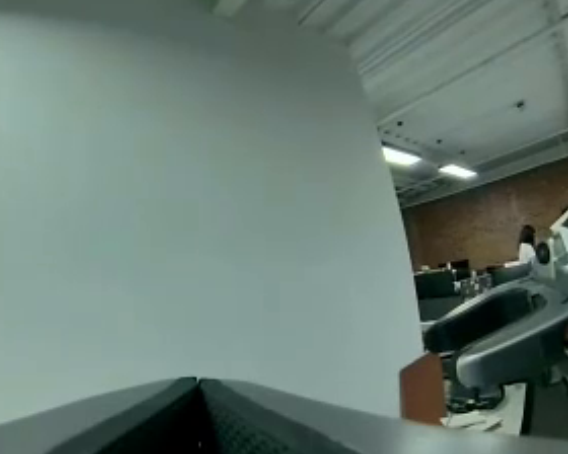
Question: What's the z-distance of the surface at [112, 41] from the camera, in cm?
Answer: 80.2 centimeters.

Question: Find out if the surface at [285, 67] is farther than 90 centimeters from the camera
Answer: Yes.

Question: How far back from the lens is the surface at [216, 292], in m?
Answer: 0.853 meters.

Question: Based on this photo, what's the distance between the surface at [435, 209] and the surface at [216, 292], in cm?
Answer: 564.5 centimeters.

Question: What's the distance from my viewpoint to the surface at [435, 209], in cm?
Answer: 563.2 centimeters.

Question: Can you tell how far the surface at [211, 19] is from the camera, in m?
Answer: 1.129 meters.

